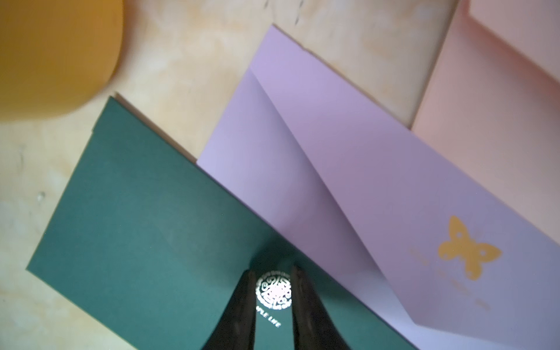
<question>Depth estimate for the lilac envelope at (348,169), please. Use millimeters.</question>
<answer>80 millimeters</answer>
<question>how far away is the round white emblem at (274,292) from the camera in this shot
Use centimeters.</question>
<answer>8.8 centimeters</answer>
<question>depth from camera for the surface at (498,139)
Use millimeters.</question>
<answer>80 millimeters</answer>
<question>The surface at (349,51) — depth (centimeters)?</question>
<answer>7.6 centimeters</answer>
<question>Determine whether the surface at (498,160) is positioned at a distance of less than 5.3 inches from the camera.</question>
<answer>yes</answer>
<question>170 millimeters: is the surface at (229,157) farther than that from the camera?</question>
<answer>no</answer>
